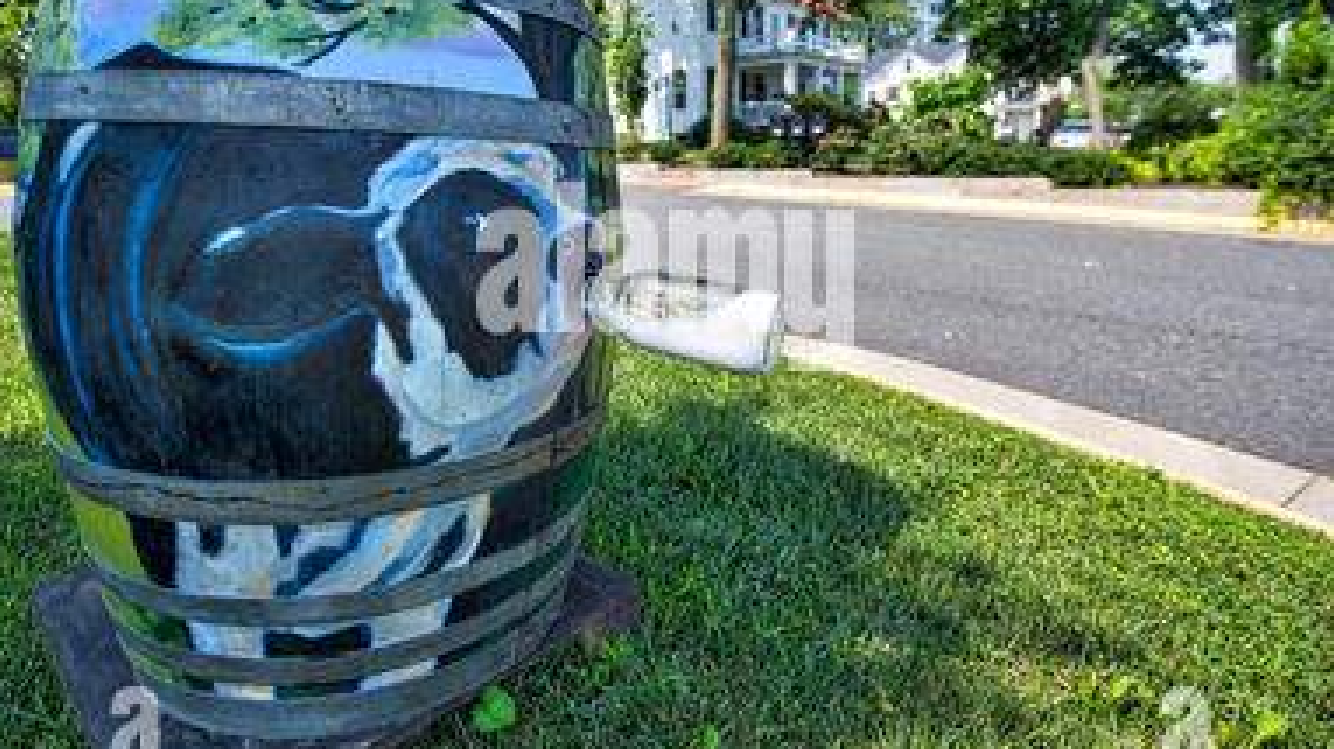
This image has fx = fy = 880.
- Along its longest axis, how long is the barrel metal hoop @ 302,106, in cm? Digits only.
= 57.7
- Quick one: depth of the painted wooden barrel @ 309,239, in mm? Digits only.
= 888
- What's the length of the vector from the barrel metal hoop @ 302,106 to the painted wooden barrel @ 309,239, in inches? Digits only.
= 5.2
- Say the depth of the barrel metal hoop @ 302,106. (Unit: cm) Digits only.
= 86.8
